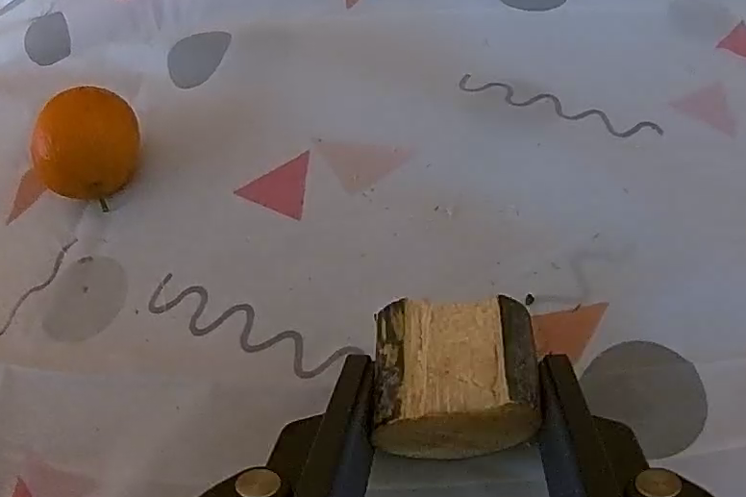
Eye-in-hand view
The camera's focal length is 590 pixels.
If the arm picks up objects in order from the right of the image to the left, which does it grab first, the orange at [86, 138] or the cut wood block at [455, 364]? -> The cut wood block
Excluding the object nearer the left edge of the view, which one remains, the cut wood block at [455, 364] or the orange at [86, 138]? -> The cut wood block
